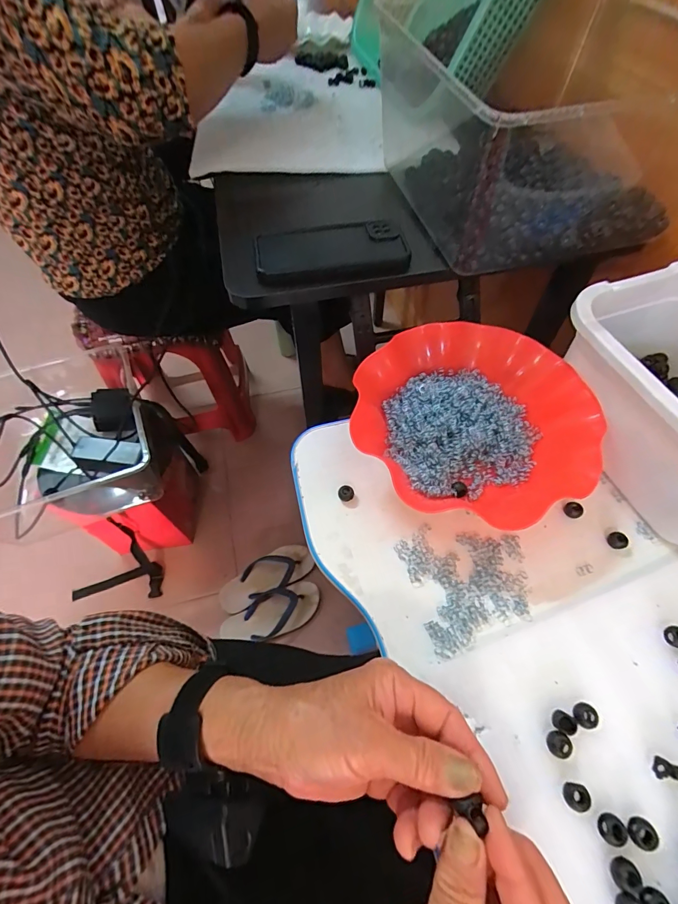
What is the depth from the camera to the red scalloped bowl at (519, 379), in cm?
39.3
